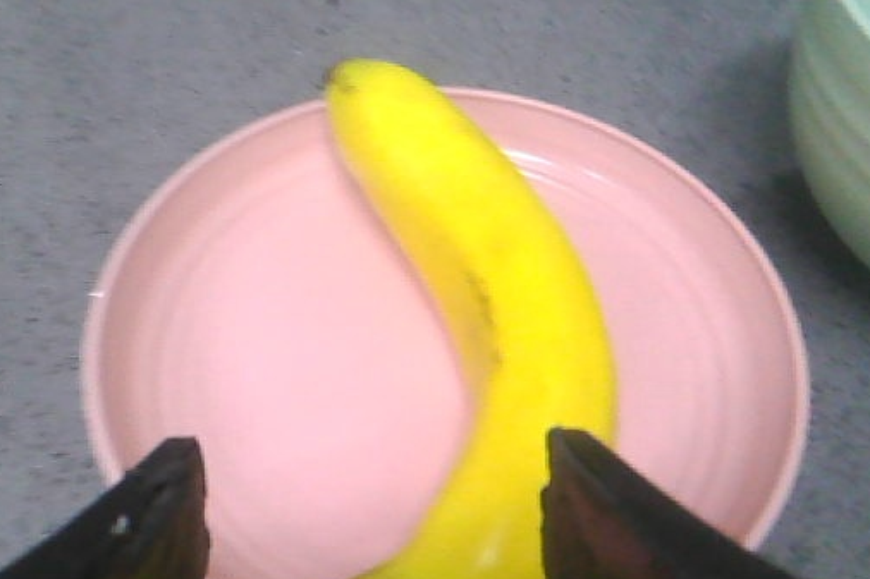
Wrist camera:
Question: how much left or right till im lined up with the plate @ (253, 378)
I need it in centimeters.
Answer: Left by 3.4 centimetres

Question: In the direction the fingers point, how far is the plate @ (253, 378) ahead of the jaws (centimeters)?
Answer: 13.1 centimetres

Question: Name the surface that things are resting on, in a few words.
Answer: A speckled grey surface

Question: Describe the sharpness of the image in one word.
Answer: Blurry

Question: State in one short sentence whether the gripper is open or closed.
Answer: The gripper is open, with its two dark fingers apart.

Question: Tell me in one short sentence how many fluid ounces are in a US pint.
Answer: There are 16 US fluid ounces in a US pint.

